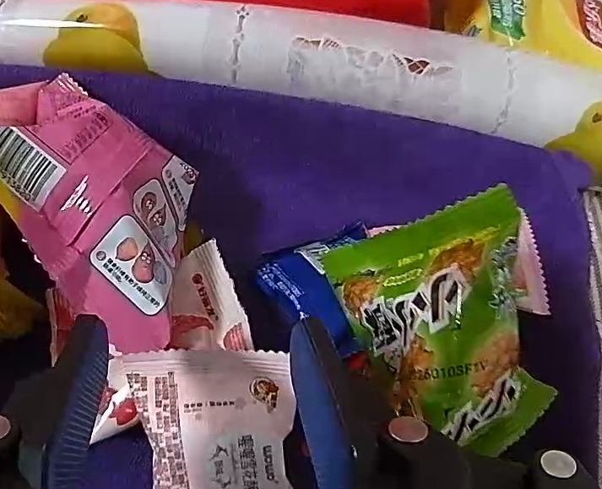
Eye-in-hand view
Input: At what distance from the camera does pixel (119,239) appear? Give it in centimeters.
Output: 15.6 centimeters or so.
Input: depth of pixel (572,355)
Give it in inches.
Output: Looks like 7.2 inches.
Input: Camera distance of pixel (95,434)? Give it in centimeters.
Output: Depth: 15.2 centimeters.
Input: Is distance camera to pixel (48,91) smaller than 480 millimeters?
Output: Yes
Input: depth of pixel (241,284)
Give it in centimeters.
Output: The depth is 21.0 centimeters.
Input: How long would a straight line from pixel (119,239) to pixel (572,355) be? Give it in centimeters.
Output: Approximately 17.3 centimeters.
